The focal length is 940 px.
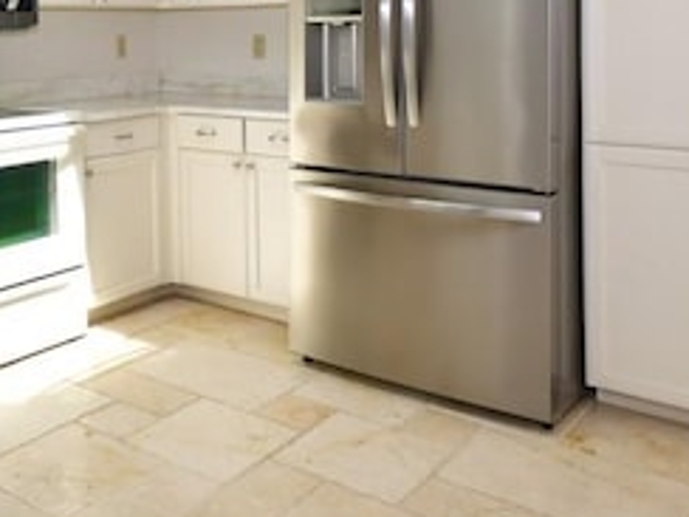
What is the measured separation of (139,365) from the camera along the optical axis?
3.60 meters

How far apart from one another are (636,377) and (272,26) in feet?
7.61

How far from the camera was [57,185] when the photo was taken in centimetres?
360

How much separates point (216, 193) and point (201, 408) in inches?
46.7

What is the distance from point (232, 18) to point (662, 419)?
2.64 m

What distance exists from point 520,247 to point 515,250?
2 cm

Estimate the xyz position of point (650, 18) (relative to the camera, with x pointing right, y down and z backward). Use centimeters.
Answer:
(91, -74, -302)

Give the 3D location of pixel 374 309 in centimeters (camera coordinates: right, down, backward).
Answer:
(9, 17, -341)

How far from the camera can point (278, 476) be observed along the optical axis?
2.79 meters

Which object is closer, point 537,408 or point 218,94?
point 537,408

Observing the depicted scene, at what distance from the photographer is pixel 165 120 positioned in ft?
13.6

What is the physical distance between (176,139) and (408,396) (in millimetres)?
1572

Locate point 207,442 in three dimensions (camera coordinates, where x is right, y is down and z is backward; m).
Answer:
(-0.44, 0.57, -2.98)

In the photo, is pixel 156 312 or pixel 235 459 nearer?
pixel 235 459

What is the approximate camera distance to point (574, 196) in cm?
321

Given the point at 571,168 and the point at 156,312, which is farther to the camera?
the point at 156,312

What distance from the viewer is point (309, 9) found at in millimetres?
3391

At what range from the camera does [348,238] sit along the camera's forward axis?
134 inches

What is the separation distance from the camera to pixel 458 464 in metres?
2.93

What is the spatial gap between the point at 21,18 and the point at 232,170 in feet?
3.63

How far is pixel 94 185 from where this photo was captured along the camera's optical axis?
3834 mm
